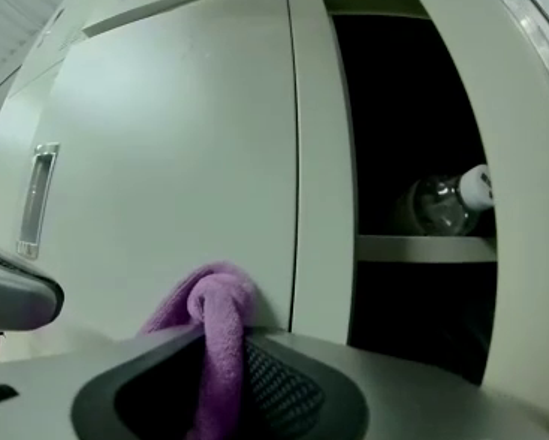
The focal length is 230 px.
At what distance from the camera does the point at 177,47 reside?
151 millimetres

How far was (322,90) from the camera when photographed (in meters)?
0.14

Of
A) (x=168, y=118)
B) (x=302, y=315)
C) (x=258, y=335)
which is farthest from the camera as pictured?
(x=168, y=118)

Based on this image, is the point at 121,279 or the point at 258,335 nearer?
the point at 258,335

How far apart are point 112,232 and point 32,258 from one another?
0.323 feet

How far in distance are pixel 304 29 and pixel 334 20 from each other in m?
0.05

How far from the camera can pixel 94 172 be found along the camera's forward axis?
0.436ft

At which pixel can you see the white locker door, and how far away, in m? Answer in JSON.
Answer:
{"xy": [180, 148], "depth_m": 0.134}

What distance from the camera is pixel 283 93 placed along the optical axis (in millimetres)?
137

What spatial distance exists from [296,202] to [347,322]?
68 millimetres

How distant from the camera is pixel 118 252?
12.3cm

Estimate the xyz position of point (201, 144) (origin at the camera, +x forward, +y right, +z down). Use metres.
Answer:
(0.134, -0.045, -0.048)

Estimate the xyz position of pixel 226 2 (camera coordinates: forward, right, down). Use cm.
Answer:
(15.9, -3.4, -20.5)

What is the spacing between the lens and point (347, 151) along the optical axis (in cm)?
12.7

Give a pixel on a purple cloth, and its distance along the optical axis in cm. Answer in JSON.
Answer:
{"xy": [211, 343], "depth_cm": 8.6}

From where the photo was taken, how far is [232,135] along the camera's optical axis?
134 millimetres

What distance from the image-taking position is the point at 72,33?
0.21m

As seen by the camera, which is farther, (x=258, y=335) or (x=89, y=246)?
(x=89, y=246)

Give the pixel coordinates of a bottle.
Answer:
(448, 199)

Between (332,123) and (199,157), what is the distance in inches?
3.31
